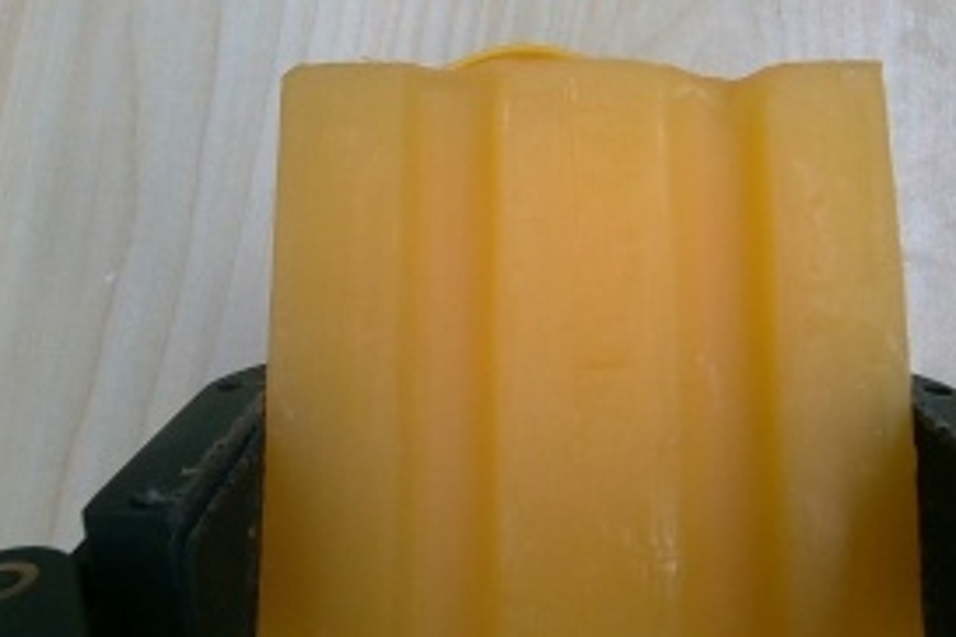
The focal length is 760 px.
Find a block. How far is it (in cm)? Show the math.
Pixel: (586, 428)
Opposite edges: (267, 414), (908, 414)
Apparent span = 908 - 267 = 641 px
Actual span ≈ 6.3 cm
Depth = focal length · actual span / apparent span = 760 · 6.3 / 641 = 7.5 cm
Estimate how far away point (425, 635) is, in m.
0.07
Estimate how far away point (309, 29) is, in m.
0.18
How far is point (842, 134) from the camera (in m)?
0.07
